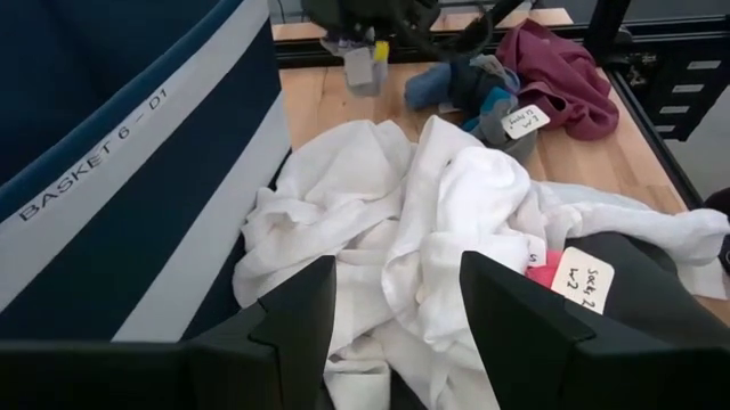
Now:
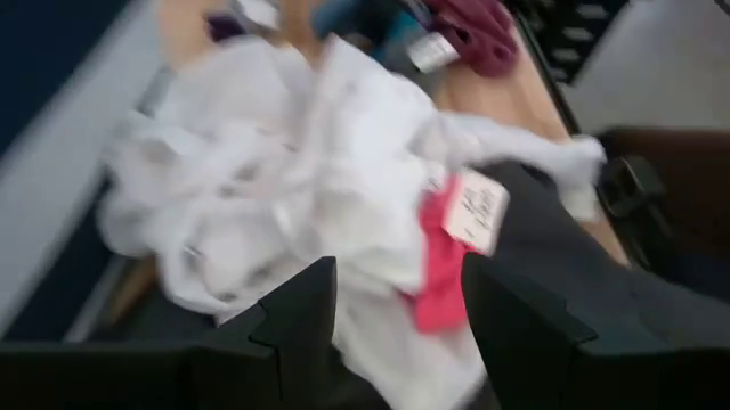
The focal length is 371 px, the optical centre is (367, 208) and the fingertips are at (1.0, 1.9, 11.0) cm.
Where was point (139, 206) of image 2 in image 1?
[264, 269]
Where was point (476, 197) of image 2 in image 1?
[580, 274]
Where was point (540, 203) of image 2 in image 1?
[654, 283]
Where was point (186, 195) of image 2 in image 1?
[303, 260]
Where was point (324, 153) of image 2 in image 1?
[425, 224]
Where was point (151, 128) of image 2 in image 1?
[274, 200]
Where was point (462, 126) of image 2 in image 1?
[561, 199]
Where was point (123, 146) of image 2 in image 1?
[253, 215]
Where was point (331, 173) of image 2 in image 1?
[432, 245]
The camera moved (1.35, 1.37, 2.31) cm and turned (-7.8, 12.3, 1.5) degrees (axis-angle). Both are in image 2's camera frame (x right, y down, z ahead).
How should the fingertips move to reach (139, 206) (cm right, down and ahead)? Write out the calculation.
Same point in image 1: (264, 269)
Lens distortion: small
Without the rotation = (264, 269) rotated by (7.8, -12.3, -1.5) degrees = (175, 225)
Disparity in x = 175 - 139 = 36 px
Pixels from centre = 175 - 367 = -192 px
Depth = (focal length · move right - pixels from centre · move ahead) / disparity = (371 · 1.35 - (-192) · 2.31) / 36 = (500.85 - (-443.52)) / 36 = 944.37 / 36 = 26.2 cm
Right of the camera ≈ -16.3 cm
Down from the camera ≈ -0.1 cm
From the fingertips = (right, down, depth) - fingertips = (-16.3, -0.1, 26.2) - (1.0, 1.9, 11.0) = (-17.3, -2.0, 15.2) cm
Would the fingertips close on that exact spot? no
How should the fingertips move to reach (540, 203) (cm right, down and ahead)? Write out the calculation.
Same point in image 1: (654, 283)
Lens distortion: small, but the parallax is too slight for a reliable depth
Depth ≈ 29.5 cm
Right of the camera = (x - centre x) · depth / focal length = (540 - 367) · 29.5 / 371 = 13.8 cm
Down from the camera = (y - centre y) · depth / focal length = (203 - 208) · 29.5 / 371 = -0.4 cm
From the fingertips = (right, down, depth) - fingertips = (13.8, -0.4, 29.5) - (1.0, 1.9, 11.0) = (12.8, -2.3, 18.5) cm
Would the fingertips close on that exact spot? no
